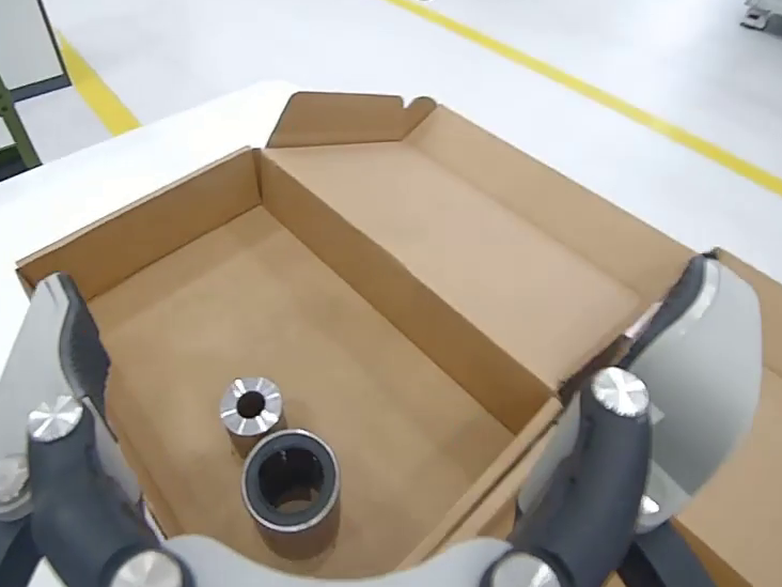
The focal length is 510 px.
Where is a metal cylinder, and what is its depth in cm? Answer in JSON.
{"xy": [288, 483], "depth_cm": 29.6}
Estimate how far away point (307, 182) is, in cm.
41.9
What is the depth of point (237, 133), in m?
0.568
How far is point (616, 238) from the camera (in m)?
0.466
